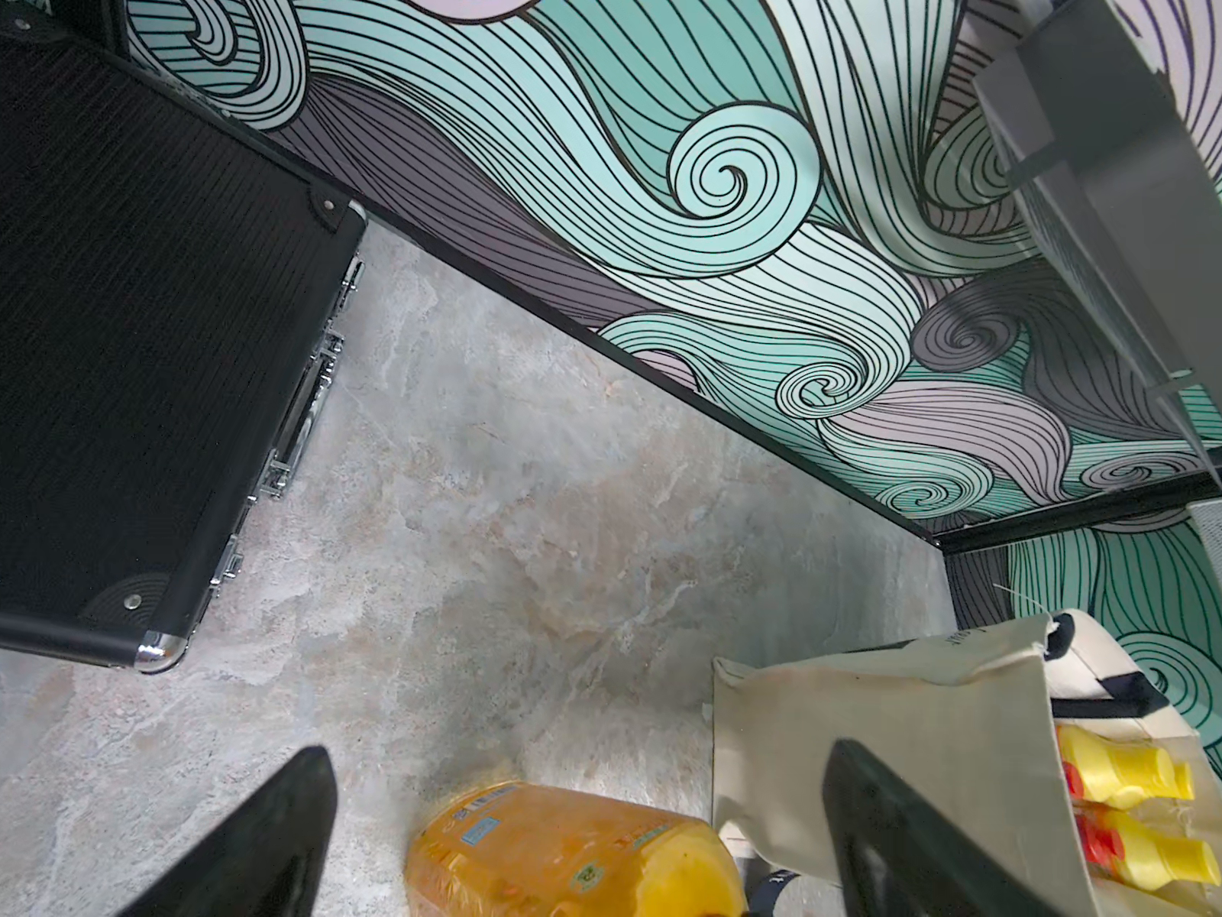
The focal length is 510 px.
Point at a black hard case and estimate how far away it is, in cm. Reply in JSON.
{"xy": [55, 319], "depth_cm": 24.8}
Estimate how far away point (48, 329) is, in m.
0.245
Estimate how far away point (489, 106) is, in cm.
38.9
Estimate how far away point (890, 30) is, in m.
0.331
